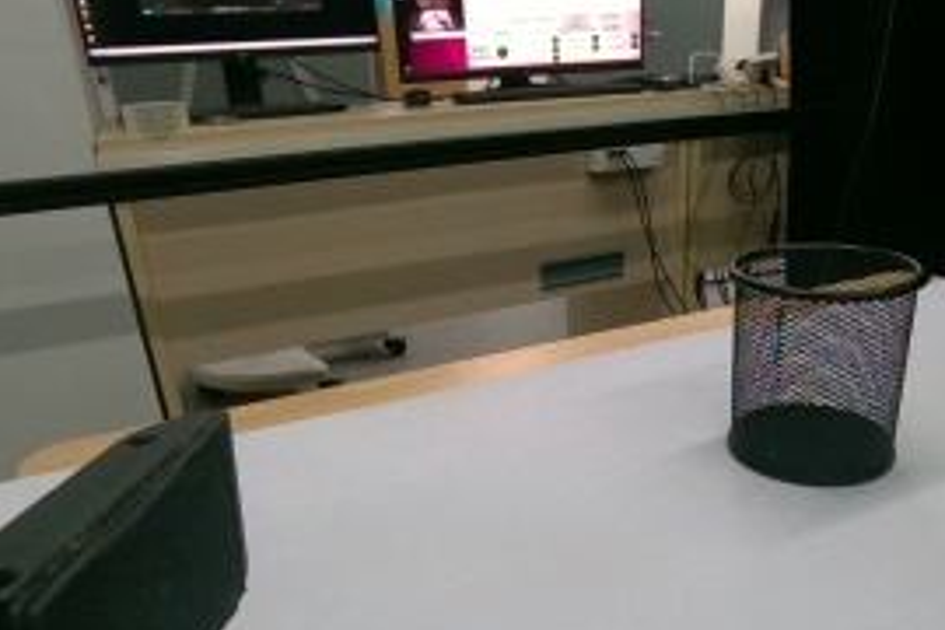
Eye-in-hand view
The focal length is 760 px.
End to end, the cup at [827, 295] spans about 12.3 centimetres.
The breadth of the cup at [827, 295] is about 7.6 centimetres.
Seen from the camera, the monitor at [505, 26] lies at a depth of 174.3 centimetres.
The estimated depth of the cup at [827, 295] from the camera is 32.1 centimetres.
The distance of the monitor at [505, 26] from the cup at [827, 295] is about 163.9 centimetres.
